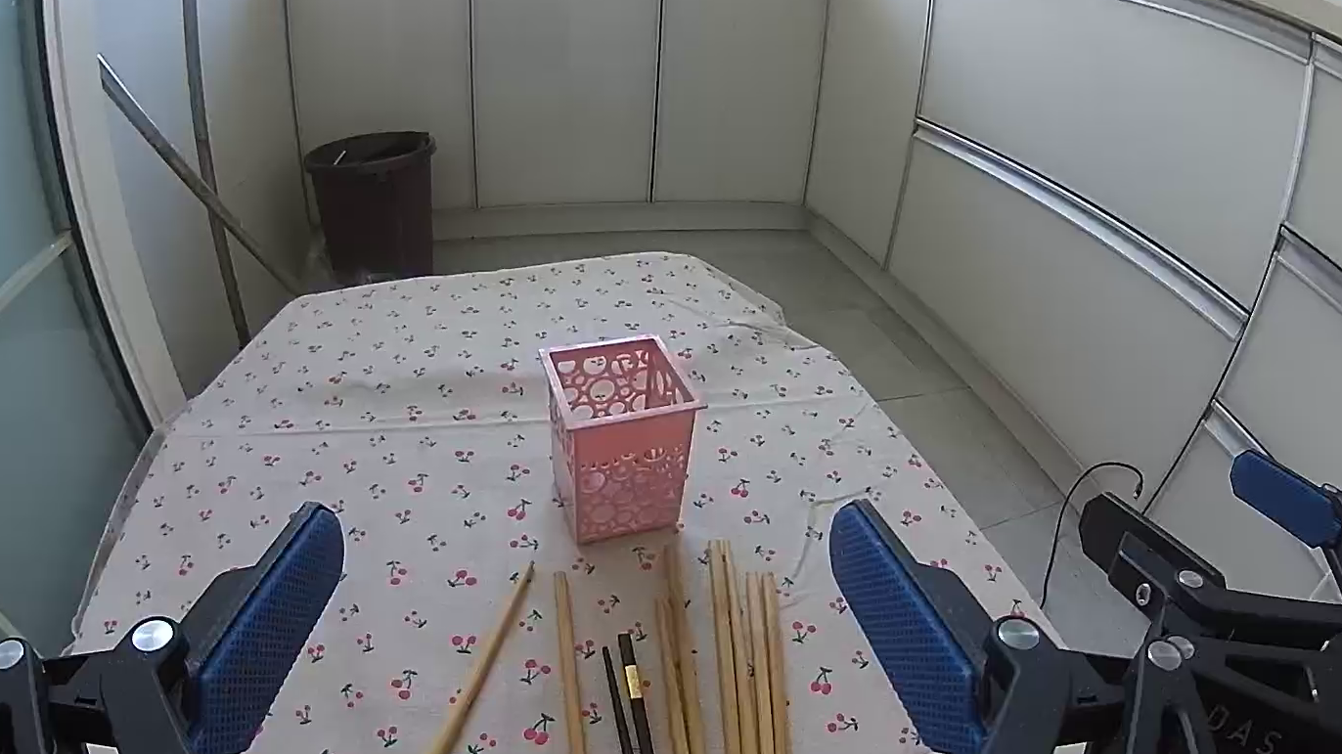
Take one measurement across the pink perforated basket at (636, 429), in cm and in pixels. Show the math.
True size ≈ 12.1 cm
Edges: (617, 340), (639, 531)
Size in the image = √((639 - 617)² + (531 - 340)²) = 192 px
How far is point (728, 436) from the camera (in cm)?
44.9
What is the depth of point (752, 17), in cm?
117.5
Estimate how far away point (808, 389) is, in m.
0.503
